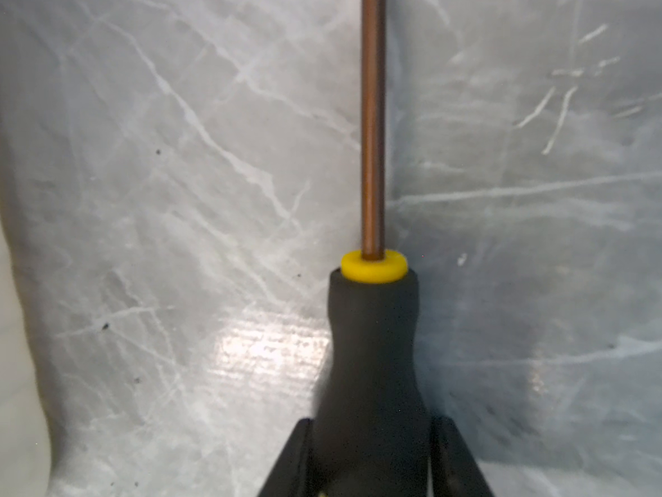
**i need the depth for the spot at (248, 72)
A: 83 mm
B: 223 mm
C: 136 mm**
A

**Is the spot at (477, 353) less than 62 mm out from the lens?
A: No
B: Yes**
A

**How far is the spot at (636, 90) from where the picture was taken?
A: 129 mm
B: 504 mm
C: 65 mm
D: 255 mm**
C

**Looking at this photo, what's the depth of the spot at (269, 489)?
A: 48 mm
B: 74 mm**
B

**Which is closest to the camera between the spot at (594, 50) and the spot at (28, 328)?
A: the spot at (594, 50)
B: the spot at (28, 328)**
A

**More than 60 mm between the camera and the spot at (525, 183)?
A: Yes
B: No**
A

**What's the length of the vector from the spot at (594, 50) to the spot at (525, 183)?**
27 mm

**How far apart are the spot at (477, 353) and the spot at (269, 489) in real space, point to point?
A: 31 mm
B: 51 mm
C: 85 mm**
B

